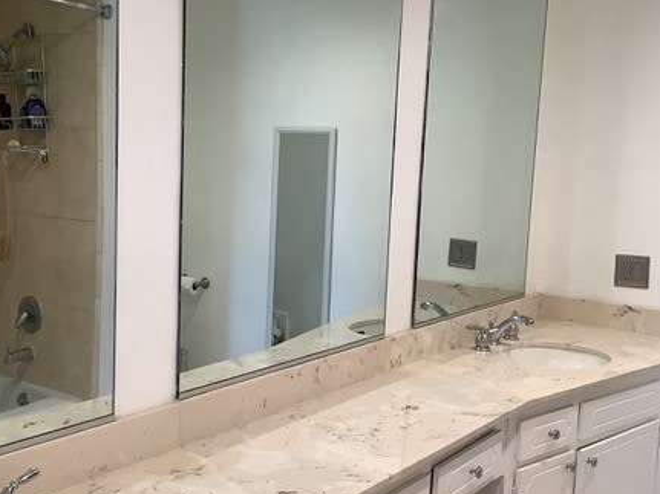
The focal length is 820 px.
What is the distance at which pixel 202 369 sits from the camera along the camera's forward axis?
1.96 meters

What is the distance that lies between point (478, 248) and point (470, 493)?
47.9 inches

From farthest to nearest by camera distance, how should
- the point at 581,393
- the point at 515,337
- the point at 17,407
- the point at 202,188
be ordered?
the point at 515,337 → the point at 581,393 → the point at 202,188 → the point at 17,407

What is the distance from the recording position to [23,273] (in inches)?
79.1

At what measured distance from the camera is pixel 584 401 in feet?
8.52

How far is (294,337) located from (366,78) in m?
0.91

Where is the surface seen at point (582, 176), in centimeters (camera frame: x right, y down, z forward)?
(102, -28, 339)

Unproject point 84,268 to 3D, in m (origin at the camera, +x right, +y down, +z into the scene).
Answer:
(-0.56, 0.05, 1.84)

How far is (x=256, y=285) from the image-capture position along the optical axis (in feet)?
8.60

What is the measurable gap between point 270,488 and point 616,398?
1.54 metres

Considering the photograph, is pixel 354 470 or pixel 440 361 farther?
pixel 440 361

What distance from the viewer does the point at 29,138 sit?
6.88ft

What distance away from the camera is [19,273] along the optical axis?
2.01 meters

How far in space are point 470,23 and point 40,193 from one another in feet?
5.50

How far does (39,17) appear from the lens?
195 cm

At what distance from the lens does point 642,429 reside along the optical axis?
2.86 m

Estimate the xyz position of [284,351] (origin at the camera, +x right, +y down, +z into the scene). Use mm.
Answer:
(-132, 298, 2329)

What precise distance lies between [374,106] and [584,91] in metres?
1.09

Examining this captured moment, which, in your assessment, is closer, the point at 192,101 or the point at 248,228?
the point at 192,101

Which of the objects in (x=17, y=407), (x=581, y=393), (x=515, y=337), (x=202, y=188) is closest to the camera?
(x=17, y=407)

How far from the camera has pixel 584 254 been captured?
3.41 m

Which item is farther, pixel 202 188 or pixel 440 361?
pixel 440 361

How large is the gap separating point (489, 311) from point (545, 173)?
71 cm
